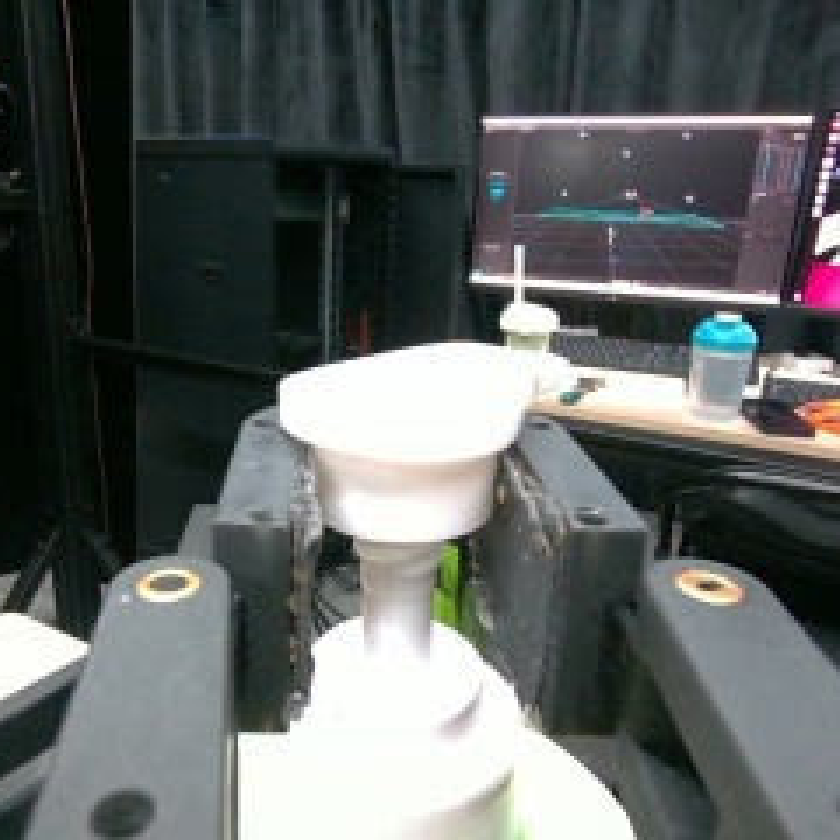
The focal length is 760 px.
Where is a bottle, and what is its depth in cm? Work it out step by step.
Location: (726, 341)
Opposite edges: (692, 359), (746, 372)
Span in the image = √((746 - 692)² + (372 - 359)²) = 56 px
Real span ≈ 7.9 cm
Distance = focal length × real span / span in the image = 760 × 7.9 / 56 = 107.2 cm
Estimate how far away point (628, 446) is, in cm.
107.2
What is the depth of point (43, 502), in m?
1.726
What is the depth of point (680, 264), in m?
1.464
